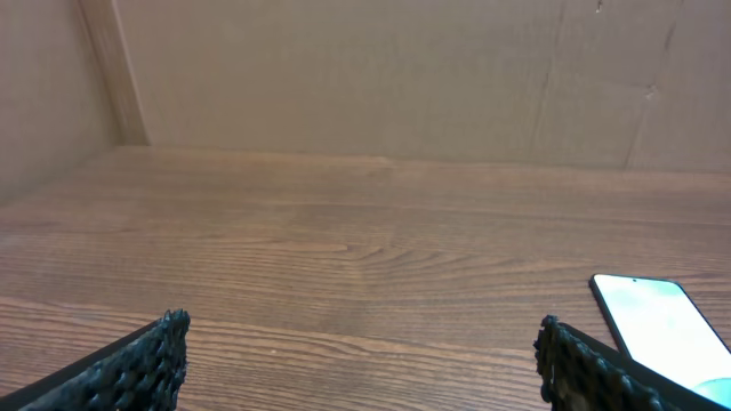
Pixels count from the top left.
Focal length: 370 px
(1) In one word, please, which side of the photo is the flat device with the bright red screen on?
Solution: Right (the screen is actually white)
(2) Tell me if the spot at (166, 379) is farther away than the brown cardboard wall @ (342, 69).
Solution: no
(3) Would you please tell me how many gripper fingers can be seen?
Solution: Two gripper fingers
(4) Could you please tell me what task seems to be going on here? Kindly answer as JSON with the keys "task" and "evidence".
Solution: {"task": "unclear", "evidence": "The gripper's jaws are open and hold nothing, above a mostly empty wooden surface"}
